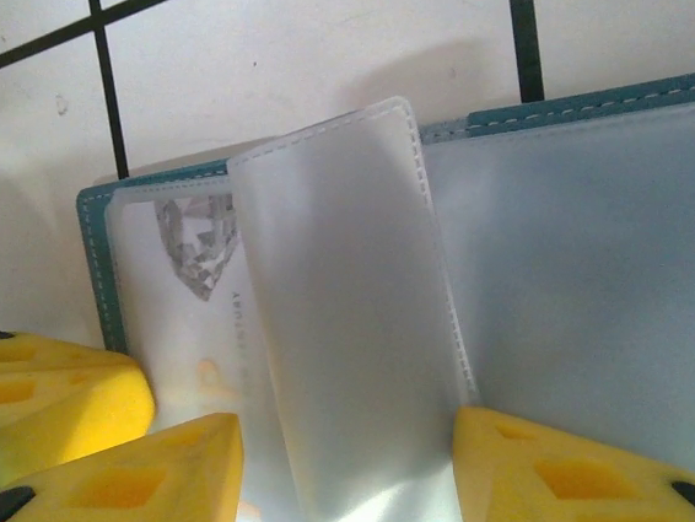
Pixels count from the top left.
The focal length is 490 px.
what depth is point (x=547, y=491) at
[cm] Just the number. 6.2
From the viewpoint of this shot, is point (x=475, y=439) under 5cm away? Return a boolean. False
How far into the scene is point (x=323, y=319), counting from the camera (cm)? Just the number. 8.8
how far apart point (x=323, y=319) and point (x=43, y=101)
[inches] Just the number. 4.3
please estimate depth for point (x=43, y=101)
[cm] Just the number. 13.3
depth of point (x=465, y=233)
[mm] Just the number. 91
